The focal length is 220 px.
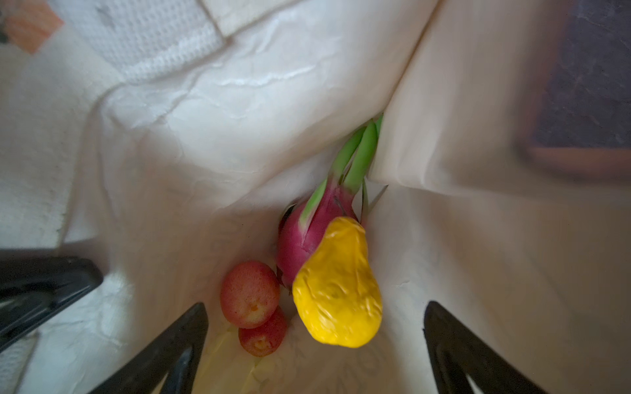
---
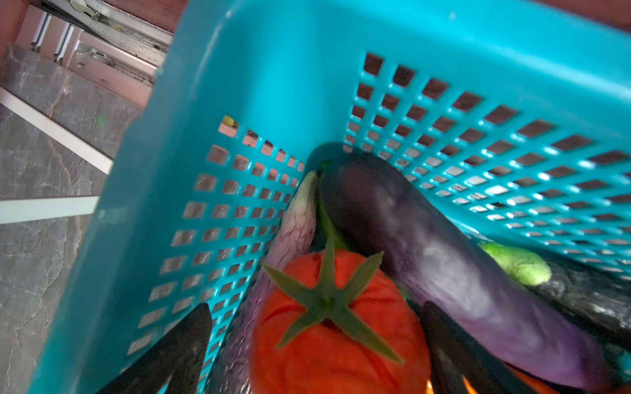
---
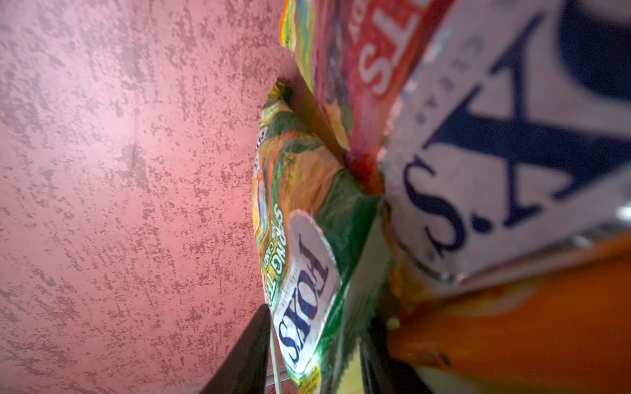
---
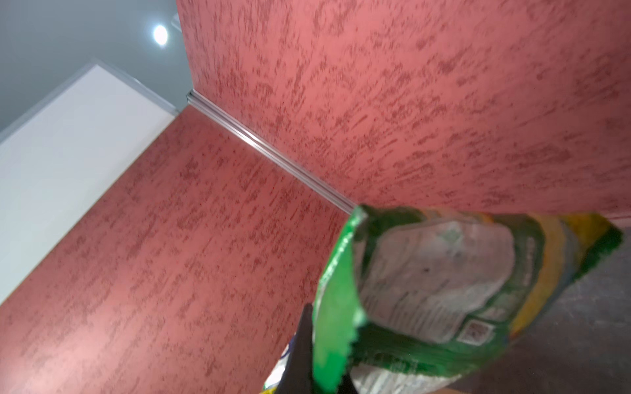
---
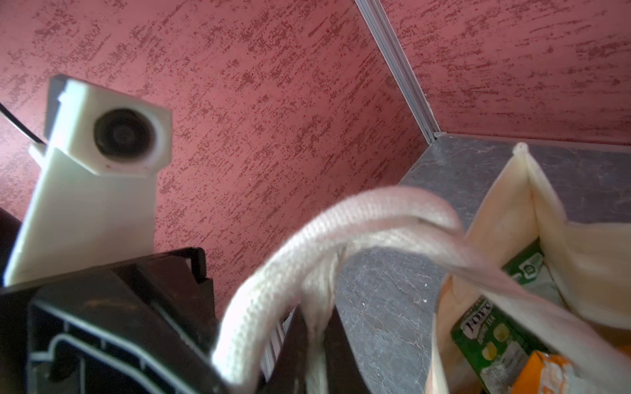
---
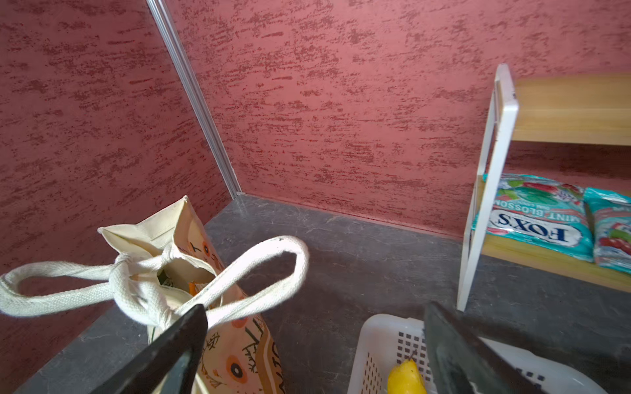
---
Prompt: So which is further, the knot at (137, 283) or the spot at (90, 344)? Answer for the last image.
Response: The spot at (90, 344).

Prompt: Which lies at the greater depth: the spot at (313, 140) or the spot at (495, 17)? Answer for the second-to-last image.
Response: The spot at (313, 140).

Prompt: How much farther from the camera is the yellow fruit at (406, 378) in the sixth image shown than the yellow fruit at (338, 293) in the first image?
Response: 14.3 cm.

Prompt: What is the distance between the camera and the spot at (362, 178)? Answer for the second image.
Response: About 11.6 cm.

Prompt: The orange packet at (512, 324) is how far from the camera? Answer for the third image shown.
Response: About 3.9 cm.

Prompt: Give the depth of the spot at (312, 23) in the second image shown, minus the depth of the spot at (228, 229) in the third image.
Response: -18.7 cm.

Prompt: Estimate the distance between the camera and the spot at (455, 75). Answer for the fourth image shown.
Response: About 35.0 cm.

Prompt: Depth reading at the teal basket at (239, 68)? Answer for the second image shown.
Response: About 7.3 cm.

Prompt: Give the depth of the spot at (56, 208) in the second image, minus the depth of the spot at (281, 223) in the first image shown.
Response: -12.3 cm.

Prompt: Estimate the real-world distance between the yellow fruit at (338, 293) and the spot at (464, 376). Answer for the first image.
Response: About 7.9 cm.

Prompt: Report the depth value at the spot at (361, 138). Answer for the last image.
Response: About 54.8 cm.

